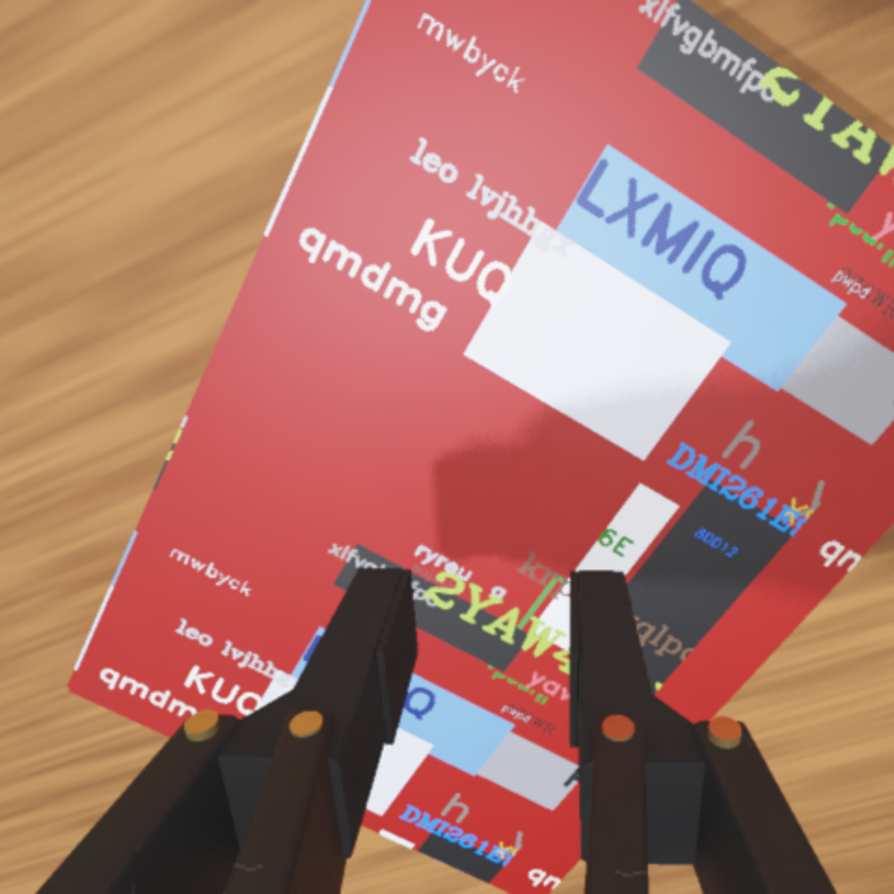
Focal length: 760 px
Query: By how much, and which way, is the point at (x=10, y=352) off to the side of the gripper? A rough figure will do.
Result: left: 5 inches
Query: Give me the fingertip distance to the book. A rough figure will do.
Result: about 2 inches
Query: Say whether the arm needs to shift left or right to align with the point at (x=276, y=360).
Result: left
Query: Could you tell me the side and height adjustment to line the gripper up with the point at (x=332, y=226)? A rough figure will do.
Result: left: 1 inch; up: 3 inches
